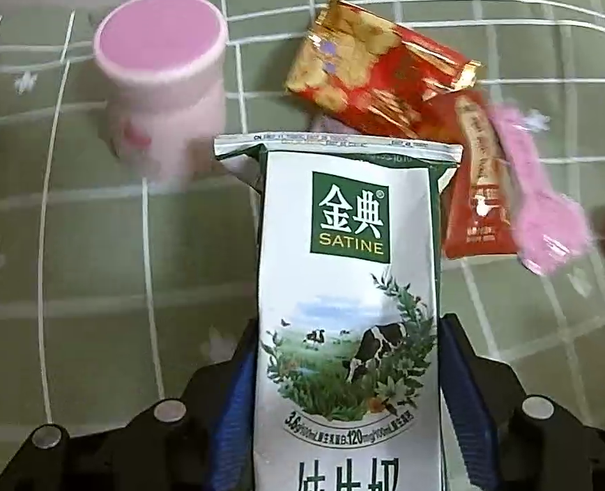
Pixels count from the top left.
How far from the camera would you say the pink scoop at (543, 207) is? around 20.5 centimetres
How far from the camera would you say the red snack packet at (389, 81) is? around 19.0 centimetres
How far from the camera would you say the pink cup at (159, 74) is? around 12.4 centimetres
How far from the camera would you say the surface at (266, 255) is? around 11.4 centimetres
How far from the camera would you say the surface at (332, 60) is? around 19.0 centimetres
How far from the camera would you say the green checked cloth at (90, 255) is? around 16.1 centimetres
